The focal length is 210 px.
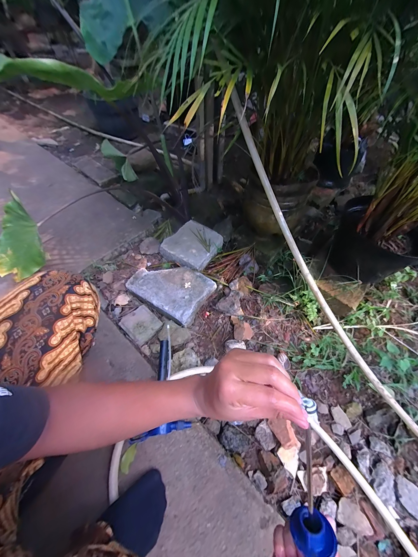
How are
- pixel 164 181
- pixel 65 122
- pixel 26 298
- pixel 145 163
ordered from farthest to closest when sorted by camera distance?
pixel 65 122
pixel 145 163
pixel 164 181
pixel 26 298

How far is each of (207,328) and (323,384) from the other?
390 millimetres

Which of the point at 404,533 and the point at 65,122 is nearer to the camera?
the point at 404,533

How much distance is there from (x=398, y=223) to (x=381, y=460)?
593 mm

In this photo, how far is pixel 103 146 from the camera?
3.272 ft

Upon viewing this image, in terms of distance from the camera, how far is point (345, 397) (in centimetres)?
59.2

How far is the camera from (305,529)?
0.836 feet

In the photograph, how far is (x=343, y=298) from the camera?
2.200 feet

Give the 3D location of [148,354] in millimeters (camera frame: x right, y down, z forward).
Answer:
(-196, 247, 670)

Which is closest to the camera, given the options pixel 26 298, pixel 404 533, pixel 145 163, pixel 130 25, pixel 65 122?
pixel 26 298

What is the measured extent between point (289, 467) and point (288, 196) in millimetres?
769

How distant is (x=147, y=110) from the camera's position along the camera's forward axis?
1841 millimetres

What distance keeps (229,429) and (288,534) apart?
265mm

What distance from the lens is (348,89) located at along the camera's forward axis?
0.271m

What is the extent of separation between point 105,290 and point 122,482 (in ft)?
1.821

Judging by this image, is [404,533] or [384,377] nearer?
[404,533]

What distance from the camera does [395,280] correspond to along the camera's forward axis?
2.496 ft

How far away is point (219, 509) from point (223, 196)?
1.146 meters

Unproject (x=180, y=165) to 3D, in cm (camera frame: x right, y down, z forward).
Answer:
(-13.6, -55.0, 100.0)

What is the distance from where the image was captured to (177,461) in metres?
0.473

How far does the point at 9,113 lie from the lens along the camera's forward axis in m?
1.813

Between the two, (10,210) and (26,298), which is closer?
(26,298)

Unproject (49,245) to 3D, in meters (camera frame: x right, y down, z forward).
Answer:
(-0.673, -0.138, 0.873)
